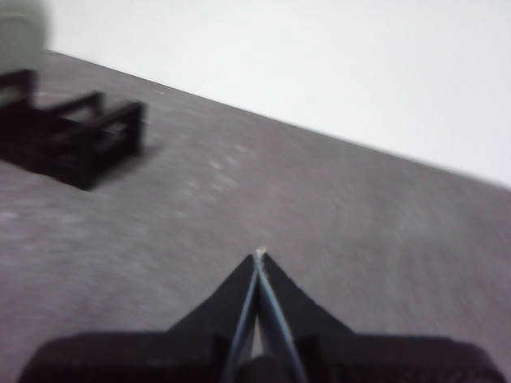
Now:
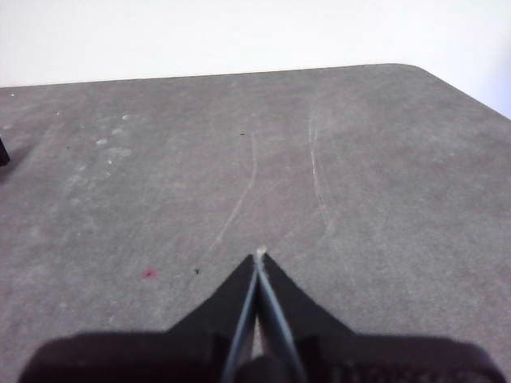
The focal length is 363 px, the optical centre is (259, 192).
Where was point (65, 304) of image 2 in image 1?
[149, 305]
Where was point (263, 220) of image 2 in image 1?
[330, 301]
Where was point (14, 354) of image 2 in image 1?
hidden
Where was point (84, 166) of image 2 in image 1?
[195, 183]
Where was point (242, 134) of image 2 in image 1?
[335, 205]
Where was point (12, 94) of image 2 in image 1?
[161, 93]
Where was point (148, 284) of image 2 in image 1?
hidden
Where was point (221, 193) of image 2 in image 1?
[300, 257]
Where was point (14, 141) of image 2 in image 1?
[150, 138]
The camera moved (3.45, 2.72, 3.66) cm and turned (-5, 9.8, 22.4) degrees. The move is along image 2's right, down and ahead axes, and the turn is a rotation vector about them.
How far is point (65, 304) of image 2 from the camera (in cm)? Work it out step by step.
In image 1: (149, 305)
Lens distortion: small
With the camera's turn undone = (149, 305) rotated by (5, -9.8, -22.4) degrees = (131, 323)
Disparity in x = 131 - 65 = 66 px
Pixels from centre = 131 - 259 = -128 px
Depth = (focal length · move right - pixels from centre · move ahead) / disparity = (363 · 3.45 - (-128) · 3.66) / 66 = (1252.35 - (-468.48)) / 66 = 1720.83 / 66 = 26.1 cm
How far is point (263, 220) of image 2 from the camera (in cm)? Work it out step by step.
In image 1: (330, 301)
Lens distortion: small
With the camera's turn undone = (330, 301) rotated by (5, -9.8, -22.4) degrees = (296, 244)
Disparity in x = 296 - 263 = 33 px
Pixels from centre = 296 - 259 = 37 px
Depth = (focal length · move right - pixels from centre · move ahead) / disparity = (363 · 3.45 - 37 · 3.66) / 33 = (1252.35 - 135.42) / 33 = 1116.93 / 33 = 33.8 cm
